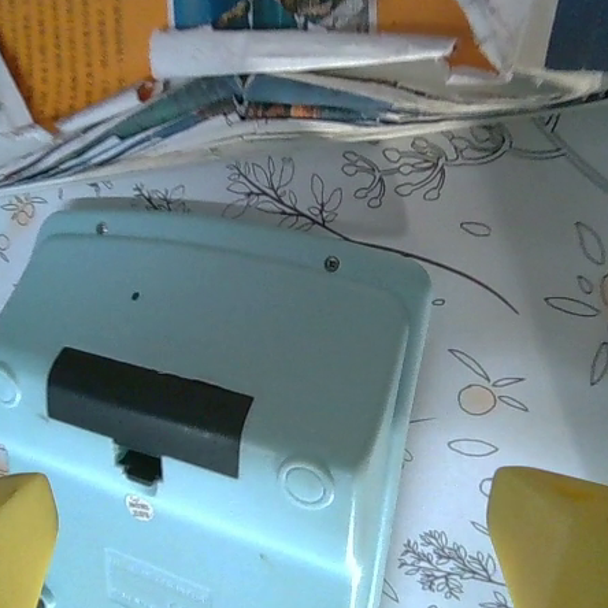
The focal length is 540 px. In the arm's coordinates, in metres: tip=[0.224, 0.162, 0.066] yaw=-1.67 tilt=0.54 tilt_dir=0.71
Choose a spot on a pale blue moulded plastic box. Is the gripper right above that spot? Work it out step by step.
Pale blue moulded plastic box: pixel (234, 374)
Spot straight below the gripper: (308, 456)
Error right in the picture: about -0.020 m
Error up in the picture: about 0.015 m
Picture right, in the arm's axes = (cos(yaw), sin(yaw)) = (cos(-1.67), sin(-1.67)) = (-0.099, -0.995)
Picture up, in the arm's axes = (-sin(yaw), cos(yaw)) = (0.995, -0.099)
Move = error right * picture right + error up * picture up = -0.020 * (-0.099, -0.995) + 0.015 * (0.995, -0.099) = (0.017, 0.018) m
Goal = tip + move = (0.224, 0.162) + (0.017, 0.018) = (0.241, 0.180) m
Length of the move = sqrt(0.017^2 + 0.018^2) = 0.025 m
Lined up (within 0.02 m)? 0.025 >= 0.02, so no
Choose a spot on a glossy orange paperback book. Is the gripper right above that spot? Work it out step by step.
Glossy orange paperback book: pixel (30, 18)
Spot straight below the gripper: (308, 456)
Error right in the picture: about -0.092 m
Error up in the picture: about 0.112 m
Picture right, in the arm's axes = (cos(yaw), sin(yaw)) = (cos(-1.67), sin(-1.67)) = (-0.099, -0.995)
Picture up, in the arm's axes = (-sin(yaw), cos(yaw)) = (0.995, -0.099)
Move = error right * picture right + error up * picture up = -0.092 * (-0.099, -0.995) + 0.112 * (0.995, -0.099) = (0.121, 0.080) m
Goal = tip + move = (0.224, 0.162) + (0.121, 0.080) = (0.345, 0.242) m
Length of the move = sqrt(0.121^2 + 0.080^2) = 0.145 m
Lined up (within 0.02 m)? 0.145 >= 0.02, so no
